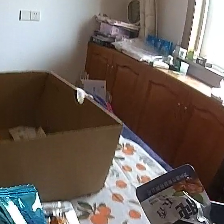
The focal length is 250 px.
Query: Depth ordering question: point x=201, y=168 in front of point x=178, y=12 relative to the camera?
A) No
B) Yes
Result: B
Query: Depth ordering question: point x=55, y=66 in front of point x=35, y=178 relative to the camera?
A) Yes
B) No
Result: B
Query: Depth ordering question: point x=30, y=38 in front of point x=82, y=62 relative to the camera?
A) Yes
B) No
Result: A
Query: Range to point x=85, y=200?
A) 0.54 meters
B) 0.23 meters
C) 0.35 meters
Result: C
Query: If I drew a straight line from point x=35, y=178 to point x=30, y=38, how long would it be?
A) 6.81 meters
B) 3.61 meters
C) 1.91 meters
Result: C
